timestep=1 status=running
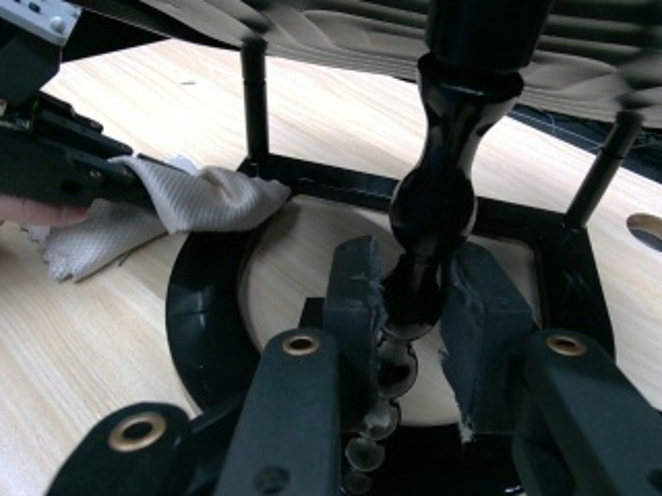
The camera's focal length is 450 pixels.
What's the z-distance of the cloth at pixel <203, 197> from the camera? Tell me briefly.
It's about 278 mm away.
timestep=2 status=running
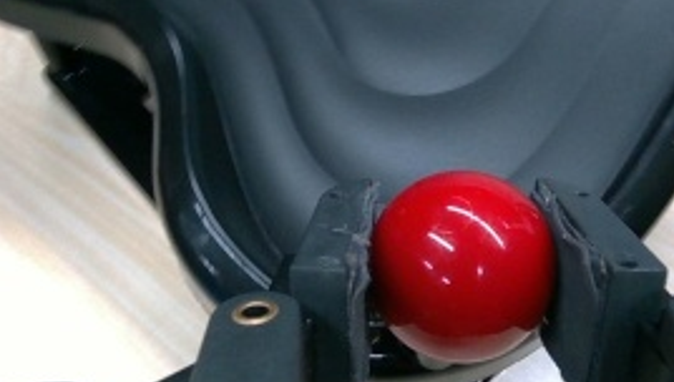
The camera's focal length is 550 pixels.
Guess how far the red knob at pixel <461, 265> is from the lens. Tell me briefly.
Around 82 mm.
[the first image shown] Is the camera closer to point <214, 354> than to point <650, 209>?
Yes.
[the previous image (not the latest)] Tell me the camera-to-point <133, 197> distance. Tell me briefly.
Close to 268 mm.
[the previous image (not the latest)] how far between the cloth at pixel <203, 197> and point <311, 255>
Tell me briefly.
The distance is about 77 mm.
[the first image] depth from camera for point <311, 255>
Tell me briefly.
Around 305 mm.
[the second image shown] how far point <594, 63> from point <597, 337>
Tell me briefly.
roughly 103 mm
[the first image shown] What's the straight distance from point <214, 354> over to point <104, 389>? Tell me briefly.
Looks like 54 mm.
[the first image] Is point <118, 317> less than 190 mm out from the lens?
No.
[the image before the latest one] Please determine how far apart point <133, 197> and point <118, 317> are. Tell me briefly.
About 68 mm.
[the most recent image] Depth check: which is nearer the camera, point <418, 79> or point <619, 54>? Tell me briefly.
Point <619, 54> is closest.
